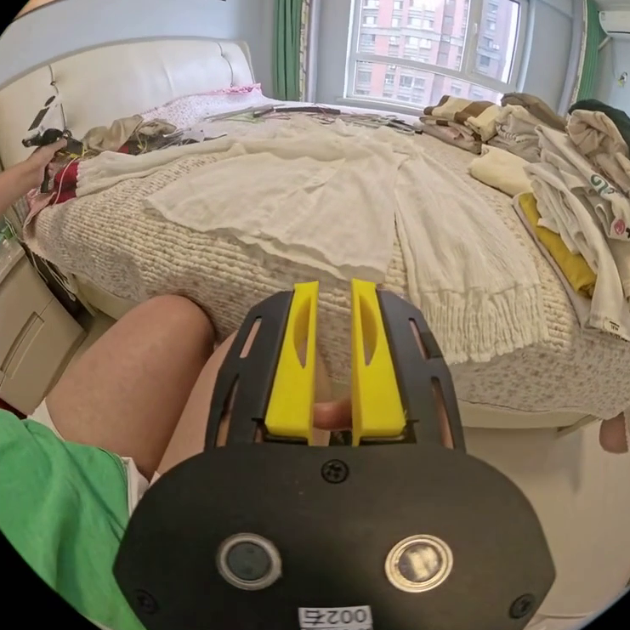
### which is deeper the point at x=358, y=195 or the point at x=227, y=144
point at x=227, y=144

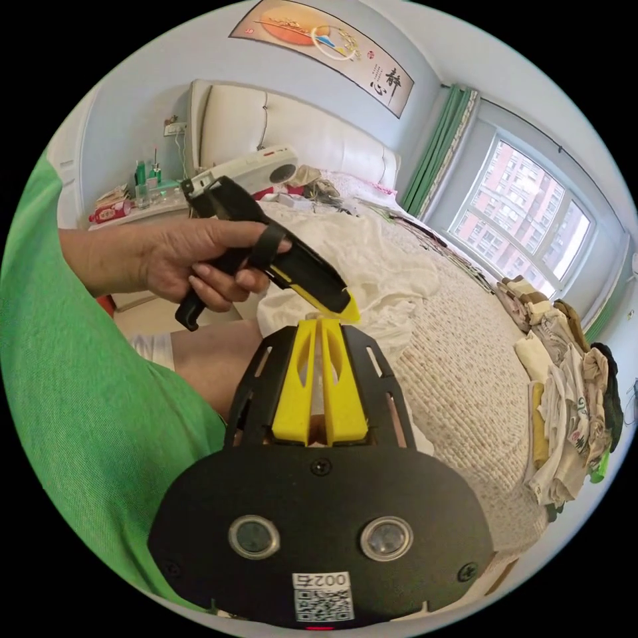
### which is deeper the point at x=470, y=224 or the point at x=431, y=325
point at x=470, y=224

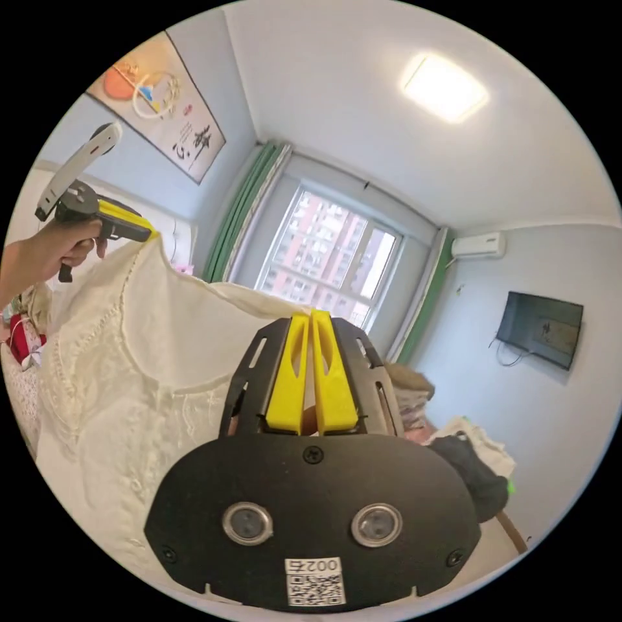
### which is deeper the point at x=475, y=321 or the point at x=300, y=183
point at x=300, y=183

